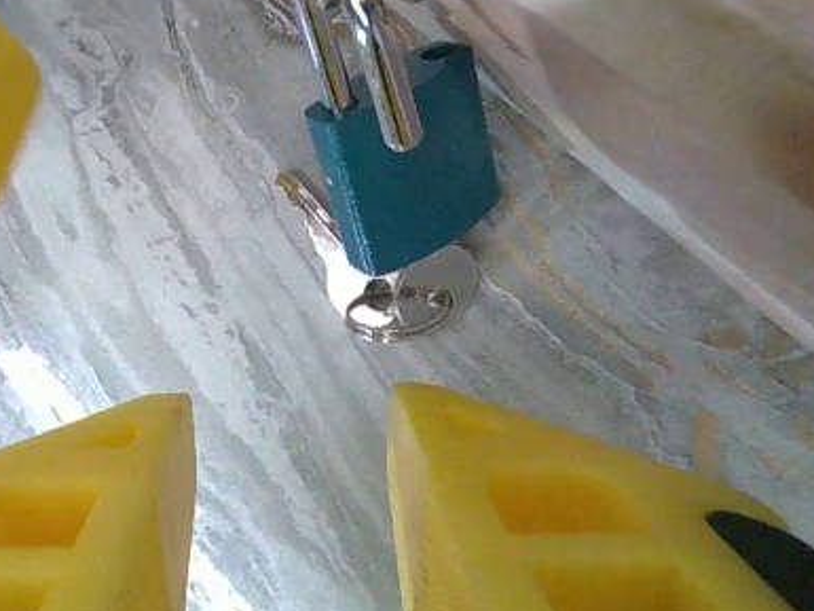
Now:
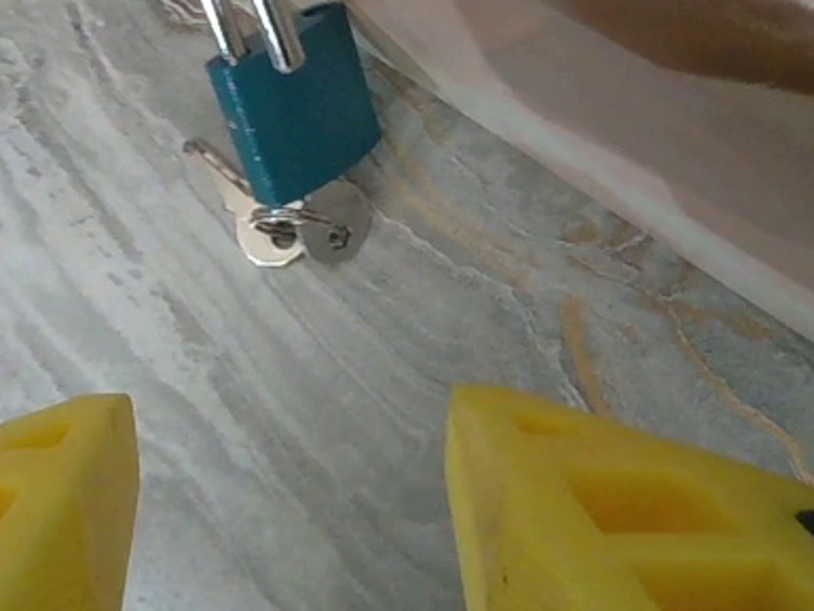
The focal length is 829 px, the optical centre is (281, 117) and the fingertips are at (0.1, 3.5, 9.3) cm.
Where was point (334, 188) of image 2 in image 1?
[439, 256]
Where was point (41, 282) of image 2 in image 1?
[112, 302]
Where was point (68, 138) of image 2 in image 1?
[152, 148]
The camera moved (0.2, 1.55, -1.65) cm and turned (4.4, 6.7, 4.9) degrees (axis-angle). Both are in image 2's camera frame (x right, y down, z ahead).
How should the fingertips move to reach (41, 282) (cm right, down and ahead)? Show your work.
Same point in image 1: (112, 302)
Lens distortion: small
Corrected for the turn = (112, 302) rotated by (-4.4, -6.7, -4.9) degrees = (24, 396)
Parallax in y = 396 - 282 = 114 px
Pixels from centre = 396 - 117 = 279 px
Depth = (focal length * move down - pixels from centre * move ahead) / parallax = (829 * 1.55 - 279 * (-1.65)) / 114 = (1284.95 - (-460.35)) / 114 = 1745.3 / 114 = 15.3 cm
Right of the camera = (x - centre x) * depth / focal length = (41 - 281) * 15.3 / 829 = -4.4 cm
Down from the camera = (y - centre y) * depth / focal length = (282 - 117) * 15.3 / 829 = 3.0 cm
Offset = (right, down, depth) - fingertips = (-4.4, 3.0, 15.3) - (0.1, 3.5, 9.3) = (-4.5, -0.5, 6.0) cm
Would the fingertips close on that exact spot? no
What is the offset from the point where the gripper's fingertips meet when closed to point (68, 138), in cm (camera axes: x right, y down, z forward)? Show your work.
Same point in image 1: (152, 148)
Lens distortion: small
Corrected for the turn = (152, 148) rotated by (-4.4, -6.7, -4.9) degrees = (55, 229)
Parallax in y = 229 - 138 = 91 px
Pixels from centre = 229 - 117 = 112 px
Depth = (focal length * move down - pixels from centre * move ahead) / parallax = (829 * 1.55 - 112 * (-1.65)) / 91 = (1284.95 - (-184.8)) / 91 = 1469.75 / 91 = 16.2 cm
Right of the camera = (x - centre x) * depth / focal length = (68 - 281) * 16.2 / 829 = -4.2 cm
Down from the camera = (y - centre y) * depth / focal length = (138 - 117) * 16.2 / 829 = 0.4 cm
Offset = (right, down, depth) - fingertips = (-4.2, 0.4, 16.2) - (0.1, 3.5, 9.3) = (-4.3, -3.1, 6.9) cm
Would the fingertips close on that exact spot? no
